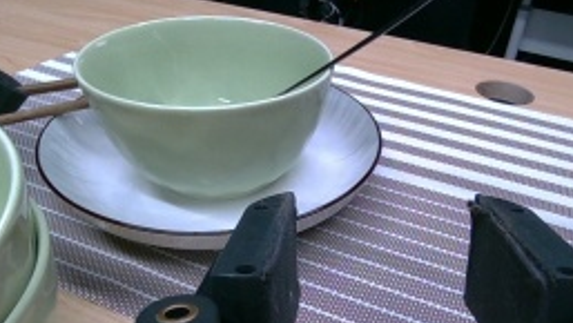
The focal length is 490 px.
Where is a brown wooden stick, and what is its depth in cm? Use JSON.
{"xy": [65, 110], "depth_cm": 26.5}
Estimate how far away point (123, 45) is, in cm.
25.5
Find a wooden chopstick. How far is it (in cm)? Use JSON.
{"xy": [41, 90], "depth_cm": 27.9}
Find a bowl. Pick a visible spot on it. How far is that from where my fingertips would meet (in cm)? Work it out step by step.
Where the fingertips would meet: pixel (382, 246), depth ≈ 11.2 cm
Bowl: pixel (186, 79), depth ≈ 28.5 cm
Forward = object depth − fingertip depth = 28.5 − 11.2 = 17.3 cm
Right of the fingertips ≈ -10.2 cm
Down from the fingertips ≈ -8.9 cm
Total distance = √(forward² + right² + down²) = √(17.3² + (-10.2)² + (-8.9)²) = 22.0 cm
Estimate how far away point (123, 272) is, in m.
0.220
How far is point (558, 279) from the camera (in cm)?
7.2
